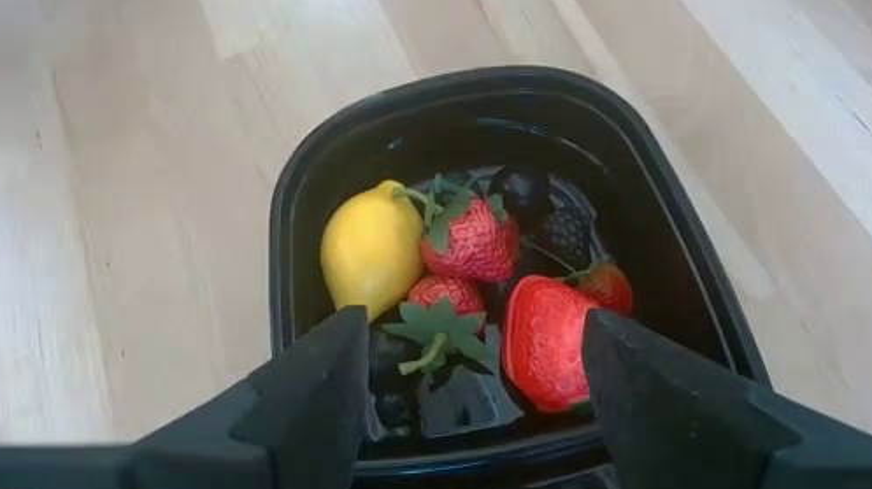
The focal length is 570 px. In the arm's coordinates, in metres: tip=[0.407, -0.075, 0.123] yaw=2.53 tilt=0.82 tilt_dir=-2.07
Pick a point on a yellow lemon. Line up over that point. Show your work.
Yellow lemon: pixel (371, 248)
Going straight down, the gripper lands at: (487, 434)
Offset right in the image ≈ -0.042 m
Offset up in the image ≈ 0.068 m
Image right, in the arm's axes = (cos(yaw), sin(yaw)) = (cos(2.53), sin(2.53)) = (-0.819, 0.574)
Image up, in the arm's axes = (-sin(yaw), cos(yaw)) = (-0.574, -0.819)
Move = offset right × image right + offset up × image up = -0.042 × (-0.819, 0.574) + 0.068 × (-0.574, -0.819) = (-0.005, -0.080) m
Target = tip + move = (0.407, -0.075) + (-0.005, -0.080) = (0.402, -0.155) m
Distance to move = √((-0.005)² + (-0.080)²) = 0.080 m
Lined up to begin with (within 0.02 m)? 0.080 ≥ 0.02, so no
